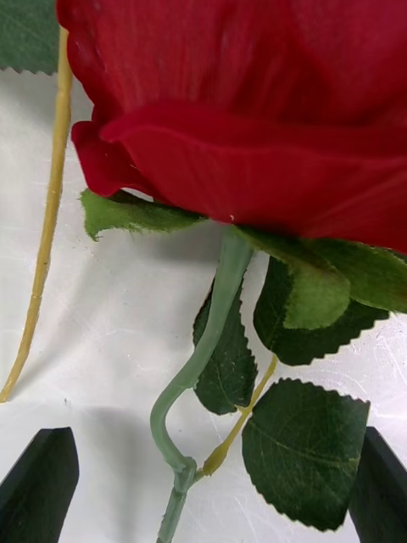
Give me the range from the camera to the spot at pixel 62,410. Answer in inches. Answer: 4.8 in
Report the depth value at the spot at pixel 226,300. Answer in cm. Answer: 7.8 cm
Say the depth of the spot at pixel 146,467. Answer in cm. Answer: 13.1 cm
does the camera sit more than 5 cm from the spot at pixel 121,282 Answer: Yes
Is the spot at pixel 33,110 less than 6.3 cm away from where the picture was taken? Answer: No
